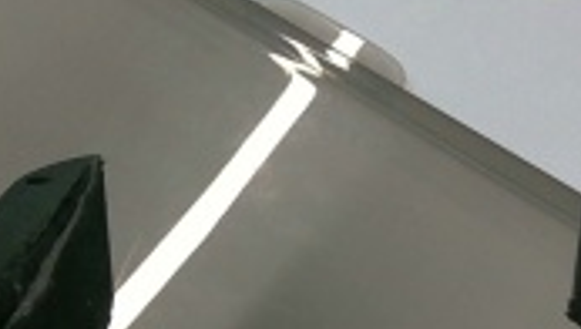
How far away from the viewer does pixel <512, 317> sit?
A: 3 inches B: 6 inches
B: 6 inches
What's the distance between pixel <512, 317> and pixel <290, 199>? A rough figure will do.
2 inches.
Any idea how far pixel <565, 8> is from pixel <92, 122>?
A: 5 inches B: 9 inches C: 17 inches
A: 5 inches
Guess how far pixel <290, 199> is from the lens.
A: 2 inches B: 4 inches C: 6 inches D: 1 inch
C: 6 inches
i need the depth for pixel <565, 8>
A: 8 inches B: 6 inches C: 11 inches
A: 8 inches
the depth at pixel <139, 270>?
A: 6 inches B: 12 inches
A: 6 inches
